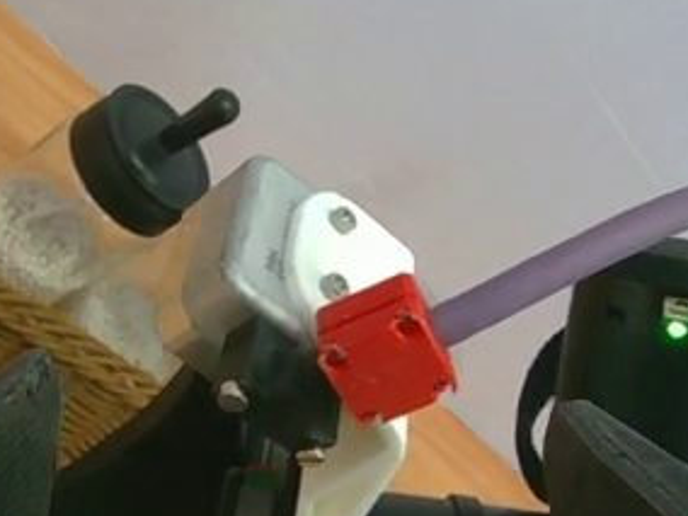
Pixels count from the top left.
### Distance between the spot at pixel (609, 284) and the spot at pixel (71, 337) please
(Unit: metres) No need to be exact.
0.26 metres

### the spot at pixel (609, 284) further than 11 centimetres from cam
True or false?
true

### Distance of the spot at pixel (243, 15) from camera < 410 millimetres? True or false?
false

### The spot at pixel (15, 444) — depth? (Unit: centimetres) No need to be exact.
12 centimetres

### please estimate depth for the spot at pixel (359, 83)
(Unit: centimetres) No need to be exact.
63 centimetres

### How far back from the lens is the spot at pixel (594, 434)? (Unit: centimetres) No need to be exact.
13 centimetres

